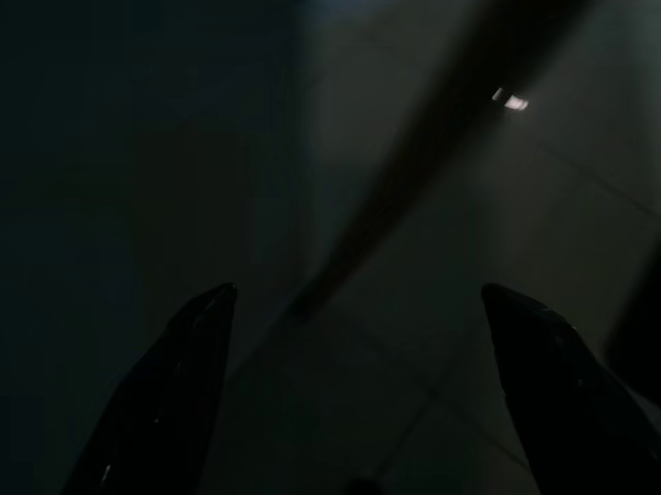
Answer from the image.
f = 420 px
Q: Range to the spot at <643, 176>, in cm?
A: about 86.2 cm
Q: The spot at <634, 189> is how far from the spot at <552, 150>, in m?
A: about 0.189 m
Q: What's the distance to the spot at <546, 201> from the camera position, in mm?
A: about 832 mm
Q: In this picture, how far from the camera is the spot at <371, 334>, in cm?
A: about 75.6 cm
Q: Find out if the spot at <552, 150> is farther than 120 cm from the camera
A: no
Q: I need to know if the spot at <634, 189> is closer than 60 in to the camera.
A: yes
